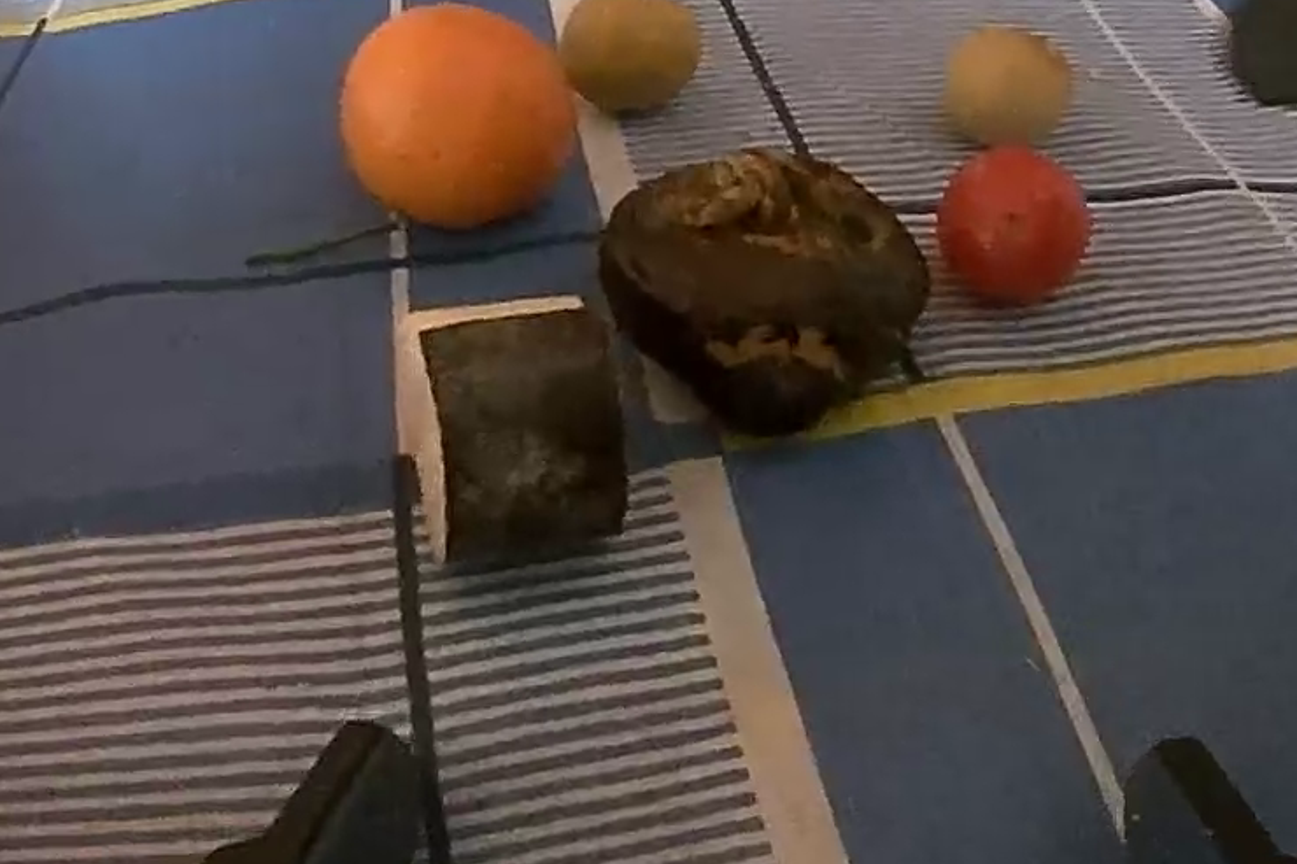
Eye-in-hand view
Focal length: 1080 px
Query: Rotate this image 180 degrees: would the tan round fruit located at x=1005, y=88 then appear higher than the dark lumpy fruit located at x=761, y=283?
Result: no
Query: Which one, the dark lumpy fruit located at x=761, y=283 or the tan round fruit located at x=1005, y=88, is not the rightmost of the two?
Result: the dark lumpy fruit
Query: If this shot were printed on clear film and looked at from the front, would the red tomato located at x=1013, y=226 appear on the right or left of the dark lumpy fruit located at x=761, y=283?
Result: right
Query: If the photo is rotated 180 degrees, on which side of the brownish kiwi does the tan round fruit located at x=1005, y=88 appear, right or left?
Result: left
